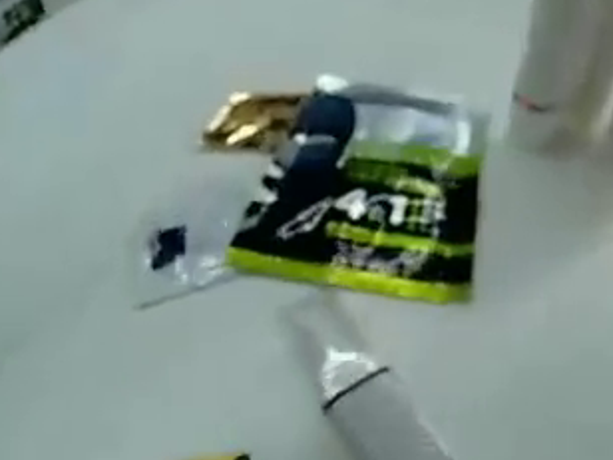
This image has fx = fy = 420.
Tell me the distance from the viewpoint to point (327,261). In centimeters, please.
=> around 19.5 cm
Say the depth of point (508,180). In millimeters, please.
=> around 212 mm
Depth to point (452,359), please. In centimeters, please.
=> around 15.6 cm
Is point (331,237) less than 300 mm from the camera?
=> yes
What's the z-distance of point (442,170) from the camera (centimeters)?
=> around 21.9 cm
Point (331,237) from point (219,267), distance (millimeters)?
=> around 57 mm
